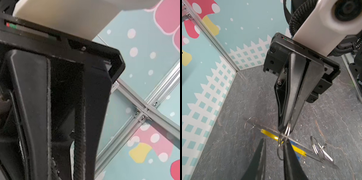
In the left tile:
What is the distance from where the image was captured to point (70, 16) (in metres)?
0.139

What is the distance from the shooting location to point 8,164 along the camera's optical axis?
0.131m

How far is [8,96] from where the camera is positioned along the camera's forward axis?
0.129 meters

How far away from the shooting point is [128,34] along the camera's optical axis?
81.9cm

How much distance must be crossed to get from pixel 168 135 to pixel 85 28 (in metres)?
0.723

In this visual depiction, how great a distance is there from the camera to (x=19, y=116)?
11.8 centimetres

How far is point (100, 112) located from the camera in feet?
0.450

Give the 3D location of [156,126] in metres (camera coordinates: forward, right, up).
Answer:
(0.858, 0.213, -0.116)

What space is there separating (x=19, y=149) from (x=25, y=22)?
69 millimetres

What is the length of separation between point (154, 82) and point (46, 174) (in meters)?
0.834

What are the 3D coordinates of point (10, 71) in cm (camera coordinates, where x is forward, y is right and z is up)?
(11.9, -4.0, 0.9)

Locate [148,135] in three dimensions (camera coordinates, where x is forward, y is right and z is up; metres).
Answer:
(0.861, 0.188, -0.145)

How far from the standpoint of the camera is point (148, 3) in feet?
0.355

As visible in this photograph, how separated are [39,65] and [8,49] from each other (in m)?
0.017

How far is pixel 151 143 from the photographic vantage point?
83.4 cm

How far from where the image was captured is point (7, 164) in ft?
0.431
